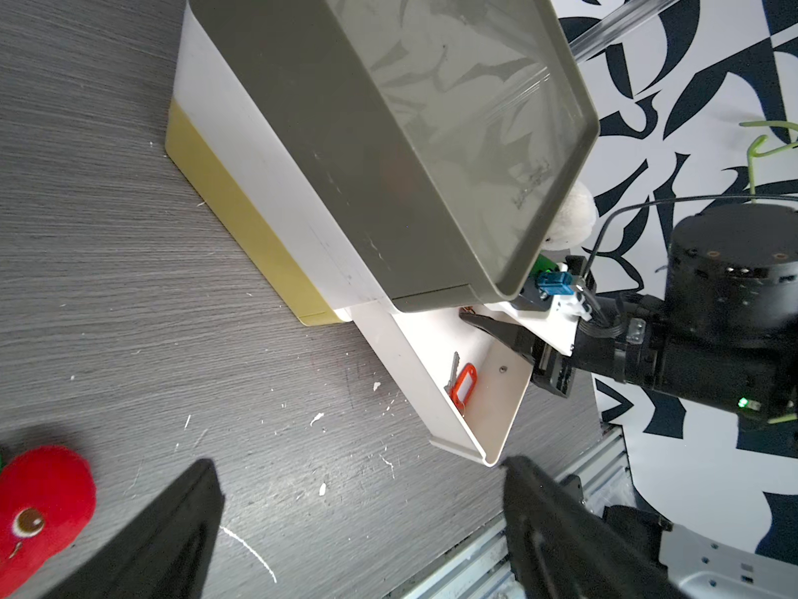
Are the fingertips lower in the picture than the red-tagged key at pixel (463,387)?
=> Yes.
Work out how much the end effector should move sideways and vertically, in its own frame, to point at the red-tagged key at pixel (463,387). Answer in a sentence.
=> Shift 4.3 in to the right and 5.9 in down.
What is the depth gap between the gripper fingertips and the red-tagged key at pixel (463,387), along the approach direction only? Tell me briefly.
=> 7.8 in.
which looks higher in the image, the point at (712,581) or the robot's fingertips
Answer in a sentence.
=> The robot's fingertips are higher in the image.
